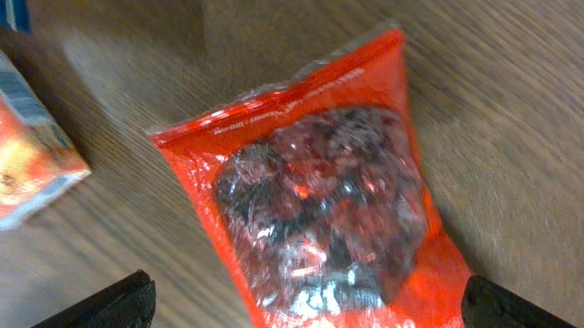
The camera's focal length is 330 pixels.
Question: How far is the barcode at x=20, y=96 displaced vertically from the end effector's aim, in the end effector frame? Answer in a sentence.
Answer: You need 4.2 cm up.

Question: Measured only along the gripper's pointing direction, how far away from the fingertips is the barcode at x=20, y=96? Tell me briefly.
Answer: About 7.2 cm, forward only.

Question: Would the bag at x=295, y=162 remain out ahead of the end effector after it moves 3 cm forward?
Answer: yep

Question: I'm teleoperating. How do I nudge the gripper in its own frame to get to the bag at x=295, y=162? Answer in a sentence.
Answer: The gripper should go 0.5 cm left, 2.3 cm up and 4.3 cm forward.

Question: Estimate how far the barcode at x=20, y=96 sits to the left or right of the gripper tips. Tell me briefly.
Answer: 12.9 cm left, roughly.

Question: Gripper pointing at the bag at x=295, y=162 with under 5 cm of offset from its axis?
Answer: yep

